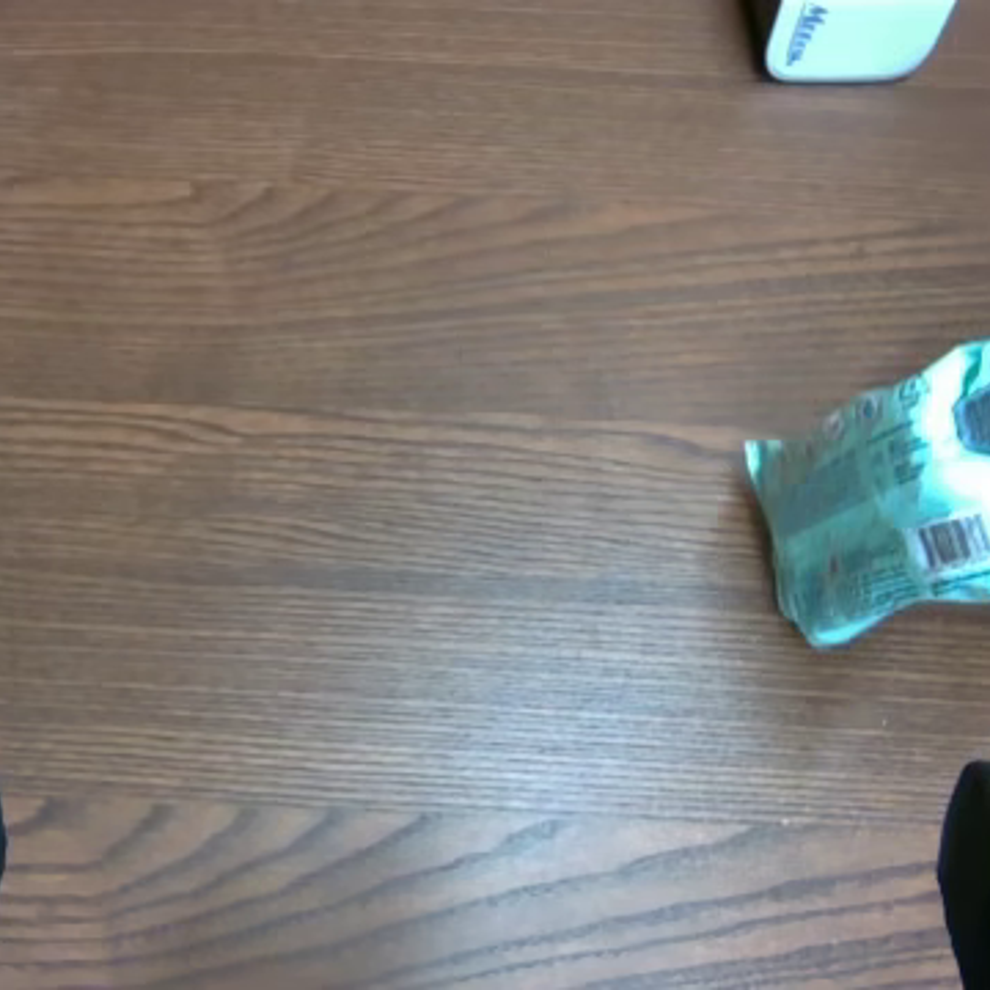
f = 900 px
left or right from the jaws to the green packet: right
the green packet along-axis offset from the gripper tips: 17.3 cm
